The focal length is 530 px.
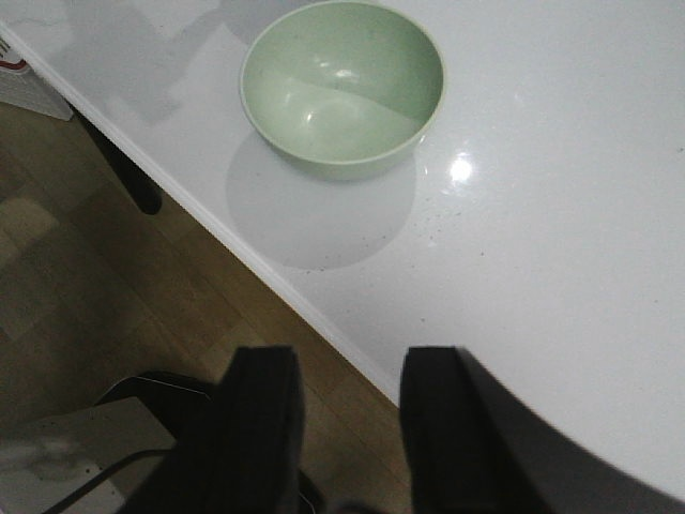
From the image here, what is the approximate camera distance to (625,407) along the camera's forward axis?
0.31 metres

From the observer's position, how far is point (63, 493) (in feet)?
1.88

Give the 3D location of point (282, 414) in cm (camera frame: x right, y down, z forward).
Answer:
(-0.9, 2.8, 8.7)

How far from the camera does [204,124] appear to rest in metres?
0.40

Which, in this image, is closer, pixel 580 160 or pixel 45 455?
pixel 580 160

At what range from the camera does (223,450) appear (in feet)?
0.26

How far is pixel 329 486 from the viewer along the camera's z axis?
3.309 ft

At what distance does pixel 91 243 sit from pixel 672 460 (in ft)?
3.98

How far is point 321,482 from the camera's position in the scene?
1011 mm

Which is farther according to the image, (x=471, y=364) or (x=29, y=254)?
(x=29, y=254)

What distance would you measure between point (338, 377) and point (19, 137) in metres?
1.02

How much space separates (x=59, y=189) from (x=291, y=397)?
4.549ft

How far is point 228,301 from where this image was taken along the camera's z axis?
3.807 ft

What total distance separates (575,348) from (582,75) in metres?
0.22

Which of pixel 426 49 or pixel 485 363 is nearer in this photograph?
pixel 485 363

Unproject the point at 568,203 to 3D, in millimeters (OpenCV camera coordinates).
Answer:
(158, -28, 365)

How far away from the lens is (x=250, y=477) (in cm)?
7.4

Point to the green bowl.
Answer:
(343, 88)
